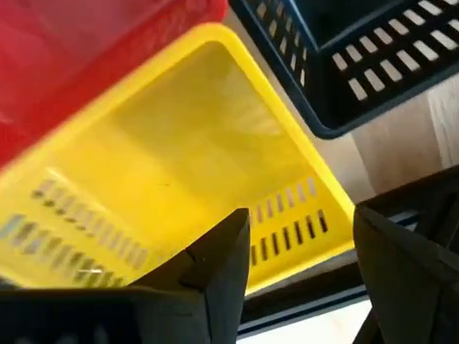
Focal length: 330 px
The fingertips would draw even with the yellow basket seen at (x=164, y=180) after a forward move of 8 cm.
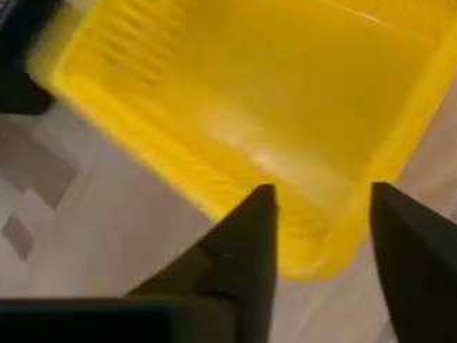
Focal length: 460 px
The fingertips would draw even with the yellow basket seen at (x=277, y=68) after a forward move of 13 cm.
